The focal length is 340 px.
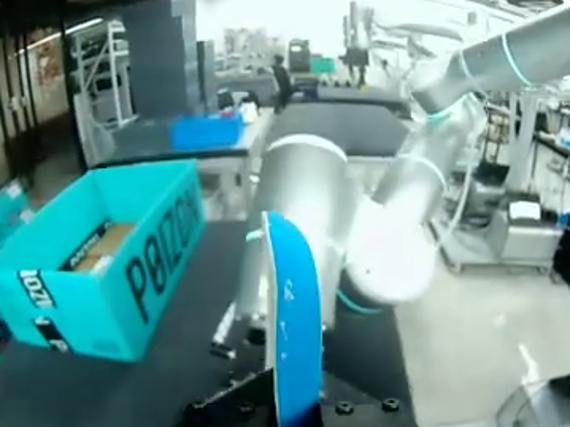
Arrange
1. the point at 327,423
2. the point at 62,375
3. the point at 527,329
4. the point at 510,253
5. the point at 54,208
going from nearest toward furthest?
1. the point at 327,423
2. the point at 62,375
3. the point at 54,208
4. the point at 527,329
5. the point at 510,253

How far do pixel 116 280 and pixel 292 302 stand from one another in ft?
1.224

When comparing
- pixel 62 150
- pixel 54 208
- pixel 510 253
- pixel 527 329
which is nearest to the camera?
pixel 54 208

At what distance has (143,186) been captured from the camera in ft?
2.461

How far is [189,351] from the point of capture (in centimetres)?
43.7

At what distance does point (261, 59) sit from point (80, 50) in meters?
2.553

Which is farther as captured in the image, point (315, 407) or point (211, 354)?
point (211, 354)

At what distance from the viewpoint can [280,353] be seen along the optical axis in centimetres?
8.5

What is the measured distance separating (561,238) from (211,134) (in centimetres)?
206.8

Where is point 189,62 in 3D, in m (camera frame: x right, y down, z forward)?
(-0.528, -0.854, 1.696)

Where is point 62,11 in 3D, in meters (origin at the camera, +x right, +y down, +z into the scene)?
(-2.977, -2.847, 3.187)

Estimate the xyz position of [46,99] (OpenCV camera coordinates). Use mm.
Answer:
(-3133, -1623, 3452)

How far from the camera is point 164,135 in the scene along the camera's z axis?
1667 mm

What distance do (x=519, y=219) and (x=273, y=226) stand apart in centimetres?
202.5

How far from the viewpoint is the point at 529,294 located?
152.8 cm

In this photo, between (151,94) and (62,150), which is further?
(62,150)

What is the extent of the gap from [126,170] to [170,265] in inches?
12.46

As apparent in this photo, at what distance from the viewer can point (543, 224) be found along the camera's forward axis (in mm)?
1601

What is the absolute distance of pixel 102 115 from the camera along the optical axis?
12.498 ft

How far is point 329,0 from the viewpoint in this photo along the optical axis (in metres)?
3.973

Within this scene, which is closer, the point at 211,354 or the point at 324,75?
the point at 211,354

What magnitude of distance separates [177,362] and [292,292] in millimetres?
404

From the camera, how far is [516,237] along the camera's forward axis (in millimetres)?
1579
